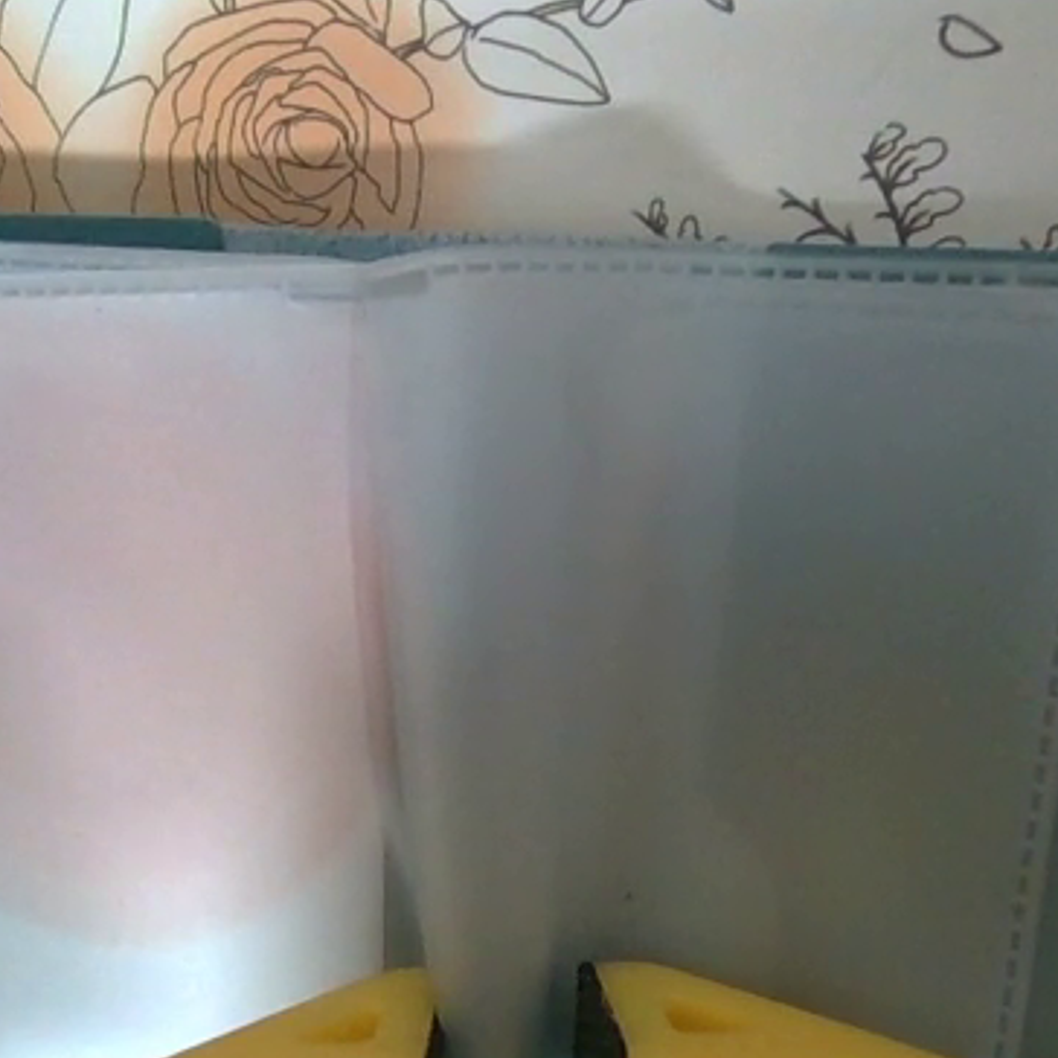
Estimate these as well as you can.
lens-to-leaf located at (524,59) distance = 86 millimetres
the leaf located at (524,59) size along longest axis = 10 millimetres
